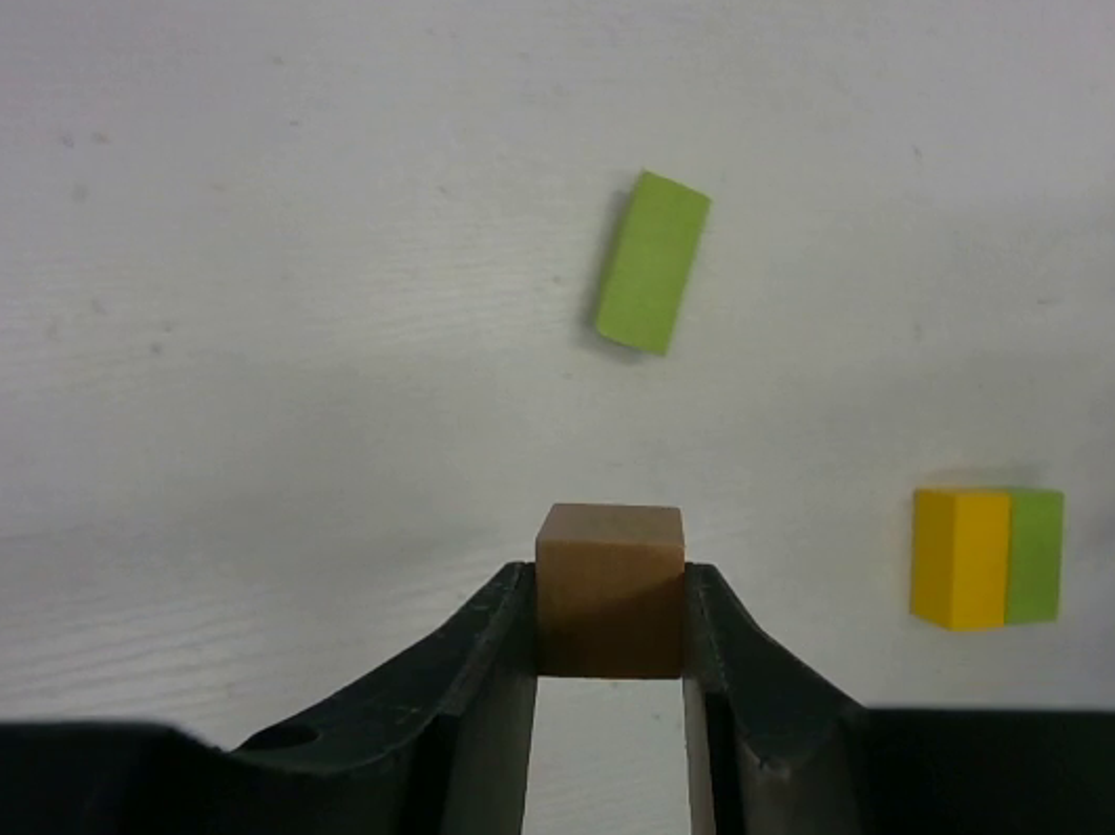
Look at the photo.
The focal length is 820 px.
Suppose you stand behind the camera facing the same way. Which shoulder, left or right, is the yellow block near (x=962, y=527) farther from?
left

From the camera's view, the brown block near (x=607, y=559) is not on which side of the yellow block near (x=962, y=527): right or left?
right

